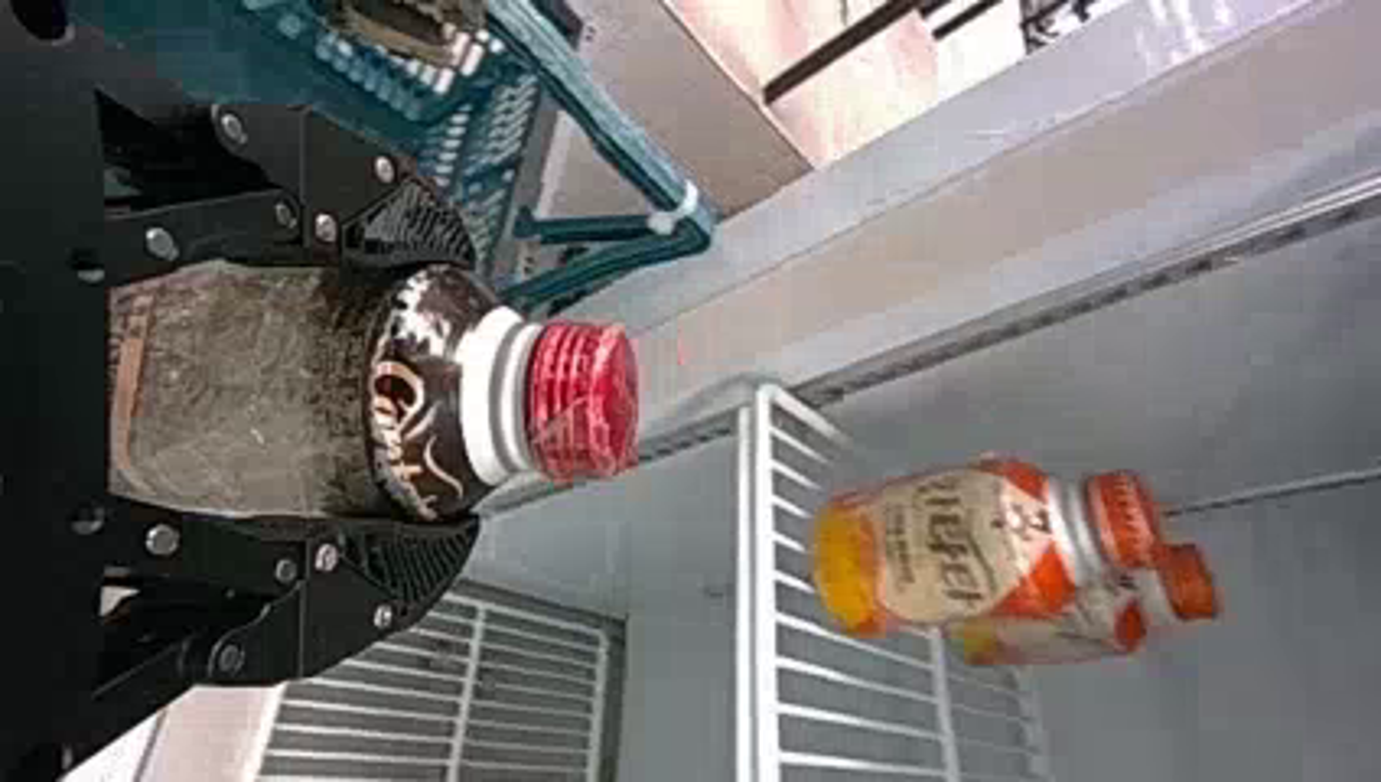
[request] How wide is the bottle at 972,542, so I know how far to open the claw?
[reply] 6 centimeters
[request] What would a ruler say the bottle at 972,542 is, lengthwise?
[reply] 13 centimeters
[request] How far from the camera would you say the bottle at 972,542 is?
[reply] 26 centimeters
